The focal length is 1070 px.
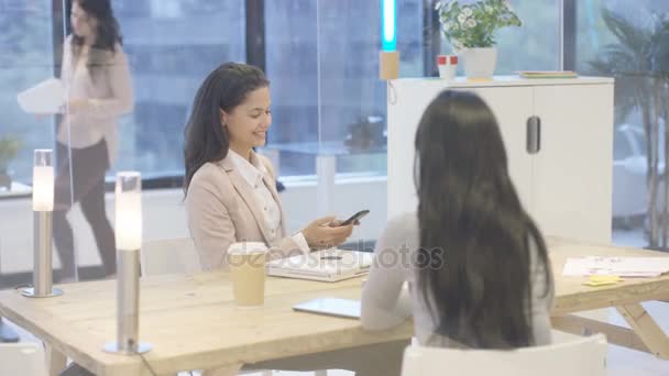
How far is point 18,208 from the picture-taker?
5277mm

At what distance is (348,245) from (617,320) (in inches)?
65.8

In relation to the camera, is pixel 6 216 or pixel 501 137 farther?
pixel 6 216

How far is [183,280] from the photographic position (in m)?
2.96

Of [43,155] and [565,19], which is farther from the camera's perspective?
[565,19]

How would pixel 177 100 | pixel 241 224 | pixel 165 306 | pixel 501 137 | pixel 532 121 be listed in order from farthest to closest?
pixel 177 100 → pixel 532 121 → pixel 241 224 → pixel 165 306 → pixel 501 137

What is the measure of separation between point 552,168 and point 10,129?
102 inches

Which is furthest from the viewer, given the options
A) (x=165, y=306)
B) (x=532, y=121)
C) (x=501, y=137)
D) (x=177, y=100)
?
(x=177, y=100)

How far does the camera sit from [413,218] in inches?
91.1

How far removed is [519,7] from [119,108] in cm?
249

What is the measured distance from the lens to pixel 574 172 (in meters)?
4.79

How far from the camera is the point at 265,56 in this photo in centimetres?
582

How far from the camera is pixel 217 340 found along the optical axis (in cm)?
231

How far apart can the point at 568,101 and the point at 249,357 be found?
2.82 meters

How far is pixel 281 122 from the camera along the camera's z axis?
19.6 feet

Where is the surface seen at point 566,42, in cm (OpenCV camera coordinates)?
(140, -88, 650)

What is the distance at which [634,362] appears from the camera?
175 inches

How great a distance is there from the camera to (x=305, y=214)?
612 cm

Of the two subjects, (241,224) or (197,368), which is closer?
(197,368)

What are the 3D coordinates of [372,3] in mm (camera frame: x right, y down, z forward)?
(216, -1048, 6105)

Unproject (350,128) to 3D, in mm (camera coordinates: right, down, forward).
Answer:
(92, -346, 6199)

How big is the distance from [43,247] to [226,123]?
846 mm

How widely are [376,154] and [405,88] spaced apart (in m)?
1.60
